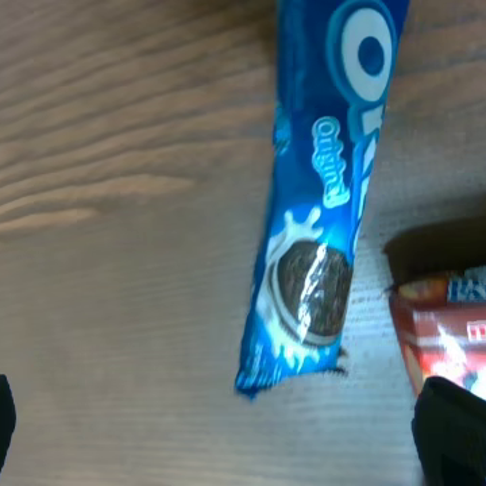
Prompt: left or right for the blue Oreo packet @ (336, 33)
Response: Right

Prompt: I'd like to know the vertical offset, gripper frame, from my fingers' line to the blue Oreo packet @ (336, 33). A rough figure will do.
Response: 3 in up

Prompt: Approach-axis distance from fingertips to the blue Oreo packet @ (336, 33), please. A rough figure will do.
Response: 3 in

